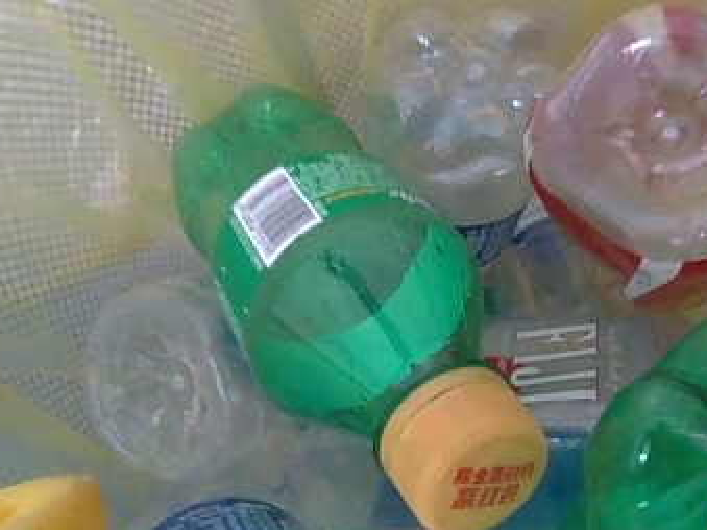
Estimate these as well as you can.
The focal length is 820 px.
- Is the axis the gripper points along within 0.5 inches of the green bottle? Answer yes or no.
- no
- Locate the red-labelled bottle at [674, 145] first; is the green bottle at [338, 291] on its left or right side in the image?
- left
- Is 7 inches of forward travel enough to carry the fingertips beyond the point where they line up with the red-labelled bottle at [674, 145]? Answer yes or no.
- yes
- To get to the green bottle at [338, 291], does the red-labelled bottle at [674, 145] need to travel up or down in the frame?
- down
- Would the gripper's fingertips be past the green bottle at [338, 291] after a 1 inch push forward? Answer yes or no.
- no
